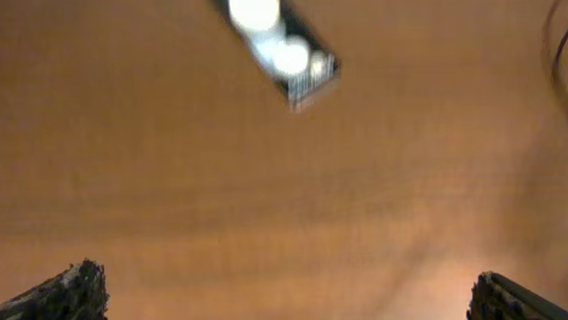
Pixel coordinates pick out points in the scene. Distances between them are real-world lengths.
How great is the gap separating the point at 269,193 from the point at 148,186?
119 mm

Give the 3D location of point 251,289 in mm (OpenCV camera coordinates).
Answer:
(-31, 122, 376)

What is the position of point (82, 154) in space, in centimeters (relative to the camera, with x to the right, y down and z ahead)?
(-19.9, -0.6, 39.4)

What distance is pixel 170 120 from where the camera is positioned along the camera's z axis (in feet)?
1.340

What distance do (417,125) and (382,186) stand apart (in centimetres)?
8.1

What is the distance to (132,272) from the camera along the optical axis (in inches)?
14.66

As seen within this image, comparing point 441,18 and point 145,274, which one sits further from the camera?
point 441,18

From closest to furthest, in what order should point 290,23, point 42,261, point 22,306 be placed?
point 22,306 → point 42,261 → point 290,23

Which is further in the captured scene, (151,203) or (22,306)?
(151,203)

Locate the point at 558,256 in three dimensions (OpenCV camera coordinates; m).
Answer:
(0.290, 0.102, 0.404)

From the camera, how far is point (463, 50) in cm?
45.3

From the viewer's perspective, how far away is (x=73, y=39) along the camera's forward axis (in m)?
0.421

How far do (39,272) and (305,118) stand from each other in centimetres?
29.3

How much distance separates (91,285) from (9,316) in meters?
0.022

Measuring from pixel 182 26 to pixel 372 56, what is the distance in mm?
215

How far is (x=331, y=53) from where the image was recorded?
439 mm

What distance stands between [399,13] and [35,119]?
0.412 metres

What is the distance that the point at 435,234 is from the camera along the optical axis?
1.314 feet

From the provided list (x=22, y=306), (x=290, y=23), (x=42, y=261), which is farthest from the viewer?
(x=290, y=23)

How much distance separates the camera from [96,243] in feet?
1.233

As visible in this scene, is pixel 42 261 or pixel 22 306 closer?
pixel 22 306

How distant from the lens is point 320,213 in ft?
1.303

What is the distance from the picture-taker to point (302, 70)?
0.425 metres
